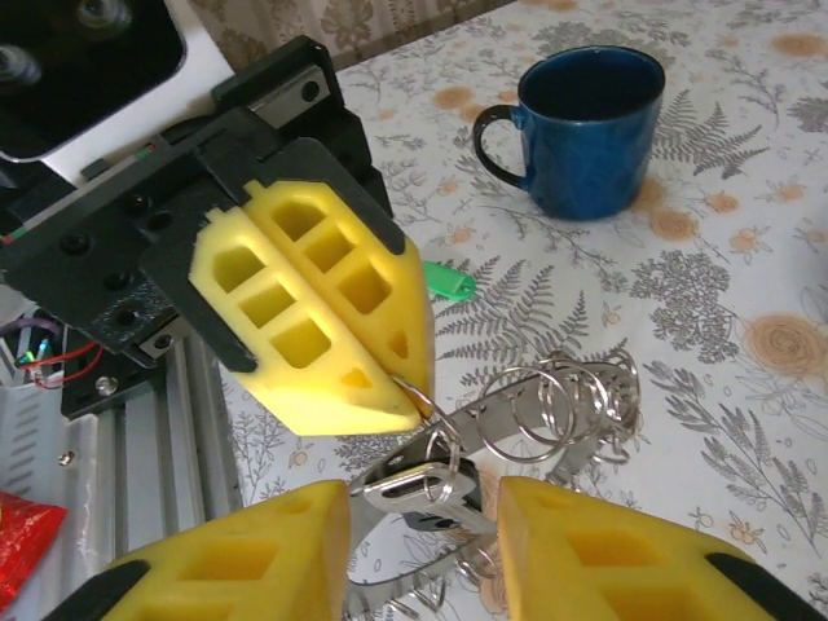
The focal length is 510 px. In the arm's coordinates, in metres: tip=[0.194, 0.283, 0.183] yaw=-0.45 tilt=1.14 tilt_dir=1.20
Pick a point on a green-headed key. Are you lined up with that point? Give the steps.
Green-headed key: pixel (449, 281)
Going straight down, the gripper lands: below the picture
Gap right in the picture ≈ -0.006 m
Gap up in the picture ≈ 0.204 m
Picture right, in the arm's axes = (cos(yaw), sin(yaw)) = (cos(-0.45), sin(-0.45)) = (0.900, -0.435)
Picture up, in the arm's axes = (-sin(yaw), cos(yaw)) = (0.435, 0.900)
Move = gap right · picture right + gap up · picture up = -0.006 · (0.900, -0.435) + 0.204 · (0.435, 0.900) = (0.083, 0.186) m
Goal = tip + move = (0.194, 0.283) + (0.083, 0.186) = (0.277, 0.469) m
Length of the move = √(0.083² + 0.186²) = 0.204 m
Lined up (within 0.02 m)? 0.204 ≥ 0.02, so no
